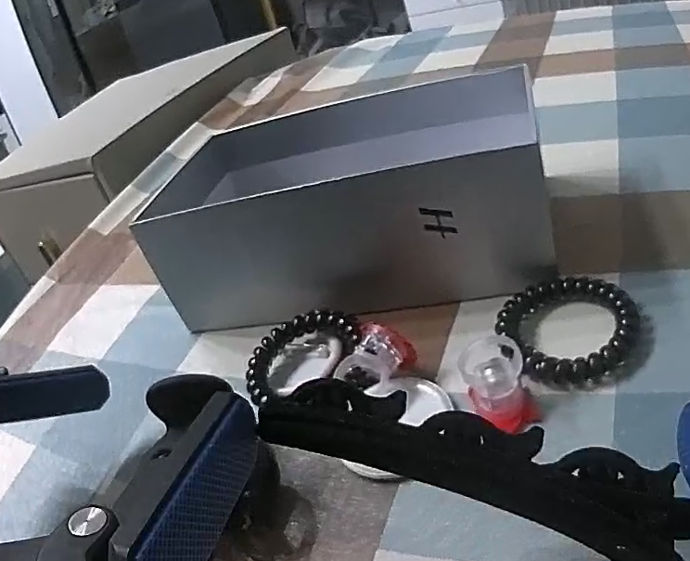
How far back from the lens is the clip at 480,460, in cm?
Around 10.3 cm.
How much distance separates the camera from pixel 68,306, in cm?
36.5 cm, roughly.
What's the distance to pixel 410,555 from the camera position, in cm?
Close to 15.2 cm.
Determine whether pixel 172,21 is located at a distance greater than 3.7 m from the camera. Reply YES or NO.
NO
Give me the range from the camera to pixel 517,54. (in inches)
That's 19.2 in.
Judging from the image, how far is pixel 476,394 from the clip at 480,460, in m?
They're about 0.079 m apart.
